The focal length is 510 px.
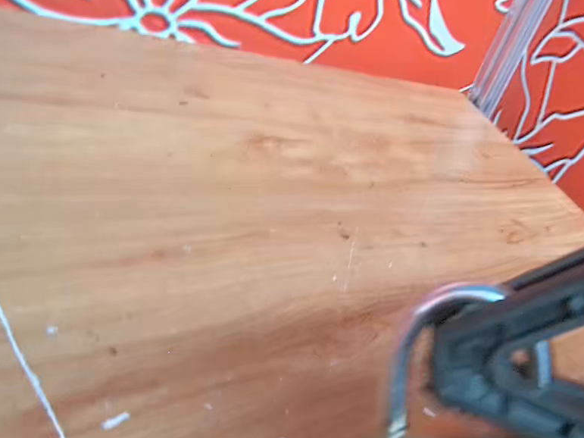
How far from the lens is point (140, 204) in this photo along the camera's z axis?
0.340 metres

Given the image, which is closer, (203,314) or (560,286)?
(560,286)

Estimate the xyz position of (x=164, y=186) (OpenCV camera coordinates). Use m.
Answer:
(-0.075, -0.018, 0.360)

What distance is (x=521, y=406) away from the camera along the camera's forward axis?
9.6 centimetres

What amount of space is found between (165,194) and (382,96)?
32.7cm

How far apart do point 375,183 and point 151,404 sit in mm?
268

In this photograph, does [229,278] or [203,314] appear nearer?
[203,314]

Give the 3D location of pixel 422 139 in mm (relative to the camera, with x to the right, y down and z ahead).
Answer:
(144, -81, 551)

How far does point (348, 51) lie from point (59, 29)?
0.301 meters

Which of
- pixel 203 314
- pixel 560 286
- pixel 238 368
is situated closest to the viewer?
pixel 560 286

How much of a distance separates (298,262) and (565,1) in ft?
1.876

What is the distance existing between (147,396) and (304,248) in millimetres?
143

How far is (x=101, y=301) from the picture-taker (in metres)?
0.277

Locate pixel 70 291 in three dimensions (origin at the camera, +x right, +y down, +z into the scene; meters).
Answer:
(-0.102, 0.034, 0.277)

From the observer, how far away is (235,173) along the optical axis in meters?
0.393

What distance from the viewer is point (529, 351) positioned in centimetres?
10.6

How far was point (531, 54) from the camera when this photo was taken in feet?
2.311

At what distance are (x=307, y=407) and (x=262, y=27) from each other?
429mm

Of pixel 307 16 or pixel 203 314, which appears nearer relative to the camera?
pixel 203 314

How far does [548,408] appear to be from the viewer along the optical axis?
93 mm

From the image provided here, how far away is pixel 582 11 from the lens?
2.083 ft

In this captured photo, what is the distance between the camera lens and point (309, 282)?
1.072ft

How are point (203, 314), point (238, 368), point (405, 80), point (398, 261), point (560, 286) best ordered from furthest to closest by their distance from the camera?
point (405, 80) > point (398, 261) > point (203, 314) > point (238, 368) > point (560, 286)
